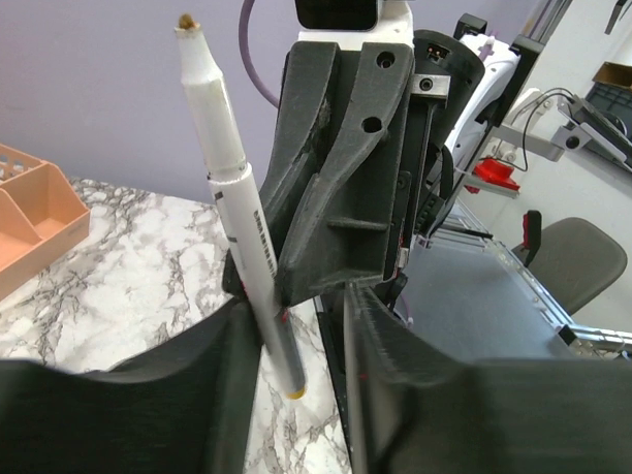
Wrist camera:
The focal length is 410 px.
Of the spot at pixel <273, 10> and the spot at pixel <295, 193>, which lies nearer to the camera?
the spot at pixel <295, 193>

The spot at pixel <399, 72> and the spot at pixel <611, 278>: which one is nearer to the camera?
the spot at pixel <399, 72>

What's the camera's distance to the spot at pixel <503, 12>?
658 mm

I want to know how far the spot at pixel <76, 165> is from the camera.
693 mm

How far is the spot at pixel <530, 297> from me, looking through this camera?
865 mm

